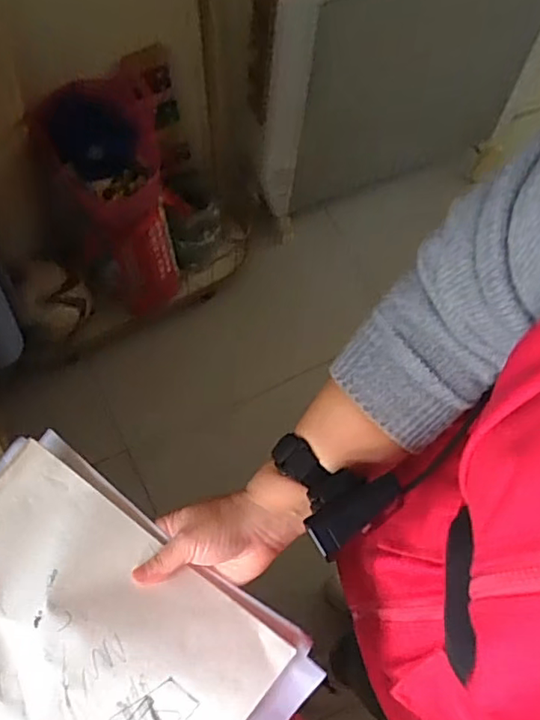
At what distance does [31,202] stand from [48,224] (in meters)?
0.059

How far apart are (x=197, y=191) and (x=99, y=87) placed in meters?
0.309

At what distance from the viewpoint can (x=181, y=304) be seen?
157.7 cm

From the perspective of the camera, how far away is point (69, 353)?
1462 millimetres

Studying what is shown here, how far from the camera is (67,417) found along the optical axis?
1.383 meters

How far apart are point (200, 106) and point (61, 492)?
119.9cm

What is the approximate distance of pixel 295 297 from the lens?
1731 mm

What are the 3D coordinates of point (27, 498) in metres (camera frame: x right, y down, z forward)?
(-0.189, 0.111, 0.417)

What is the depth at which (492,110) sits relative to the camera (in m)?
1.748

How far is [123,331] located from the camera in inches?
59.58

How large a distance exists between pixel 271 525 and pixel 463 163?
1642 millimetres

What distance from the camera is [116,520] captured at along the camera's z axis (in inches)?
16.66

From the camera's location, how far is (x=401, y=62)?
1523 mm

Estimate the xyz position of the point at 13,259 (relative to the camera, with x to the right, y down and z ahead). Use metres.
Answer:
(-0.563, -0.185, 1.307)

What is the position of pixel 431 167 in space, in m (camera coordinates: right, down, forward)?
(0.424, -0.462, 1.813)

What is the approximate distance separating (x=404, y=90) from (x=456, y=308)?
1354mm

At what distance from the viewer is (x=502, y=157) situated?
6.134 feet
